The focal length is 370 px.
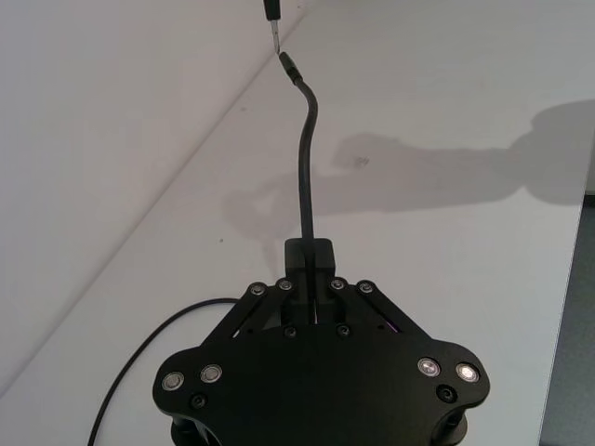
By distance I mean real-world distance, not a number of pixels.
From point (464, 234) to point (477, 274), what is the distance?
0.05 meters

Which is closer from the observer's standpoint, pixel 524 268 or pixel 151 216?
pixel 524 268

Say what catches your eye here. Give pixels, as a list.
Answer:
- cable [305,158]

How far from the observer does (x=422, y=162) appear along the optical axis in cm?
42.8

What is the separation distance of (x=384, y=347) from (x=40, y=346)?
0.41 m

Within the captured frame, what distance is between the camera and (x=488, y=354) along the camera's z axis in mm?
260

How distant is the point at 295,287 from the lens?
14.5 centimetres

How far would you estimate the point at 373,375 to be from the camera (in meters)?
0.10

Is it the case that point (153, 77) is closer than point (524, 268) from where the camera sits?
No

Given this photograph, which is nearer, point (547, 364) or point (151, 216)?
point (547, 364)

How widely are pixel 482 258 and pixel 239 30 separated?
50.6cm

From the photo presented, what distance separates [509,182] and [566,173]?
0.177 ft

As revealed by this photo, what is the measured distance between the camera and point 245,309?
13.6cm

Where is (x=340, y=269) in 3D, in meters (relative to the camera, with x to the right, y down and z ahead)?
(0.042, 0.043, 0.349)

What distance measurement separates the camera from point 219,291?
369 mm

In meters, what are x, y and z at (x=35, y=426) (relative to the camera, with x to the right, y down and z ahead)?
(-0.223, 0.173, 0.310)

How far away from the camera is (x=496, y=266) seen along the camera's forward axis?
0.31 m

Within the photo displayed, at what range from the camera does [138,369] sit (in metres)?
0.33
